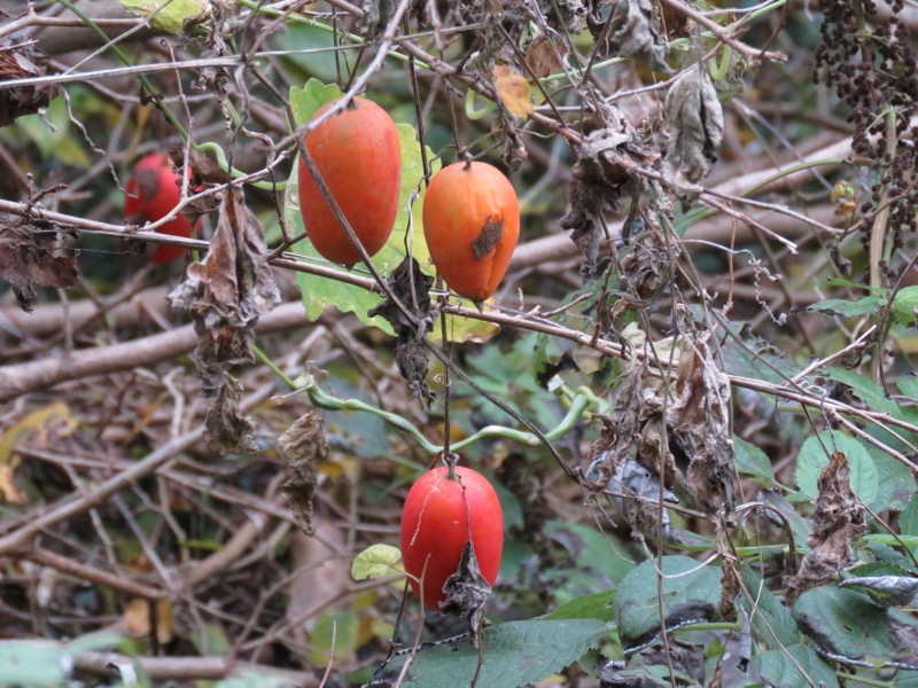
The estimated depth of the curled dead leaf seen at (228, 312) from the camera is 54.2cm.
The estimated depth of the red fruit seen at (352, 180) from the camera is 56.1cm.
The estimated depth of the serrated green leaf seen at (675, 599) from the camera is 63.4cm.
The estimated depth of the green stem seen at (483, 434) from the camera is 67.8cm.
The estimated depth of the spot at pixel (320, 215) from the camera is 56.7cm.
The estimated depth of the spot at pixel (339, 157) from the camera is 55.9cm.
